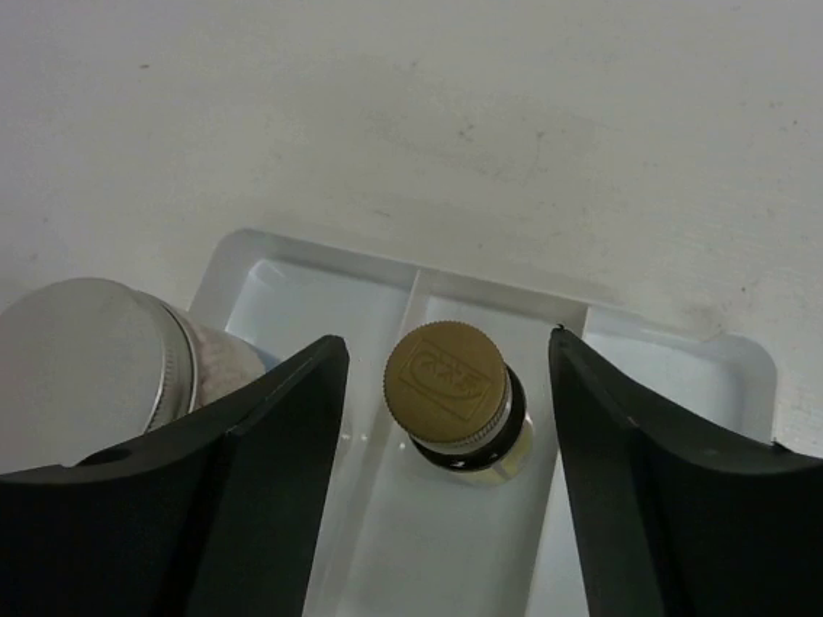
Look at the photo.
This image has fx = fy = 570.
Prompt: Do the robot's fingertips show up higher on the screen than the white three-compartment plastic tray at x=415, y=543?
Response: yes

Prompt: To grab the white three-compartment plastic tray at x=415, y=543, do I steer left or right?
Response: left

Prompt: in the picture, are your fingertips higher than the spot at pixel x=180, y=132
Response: no

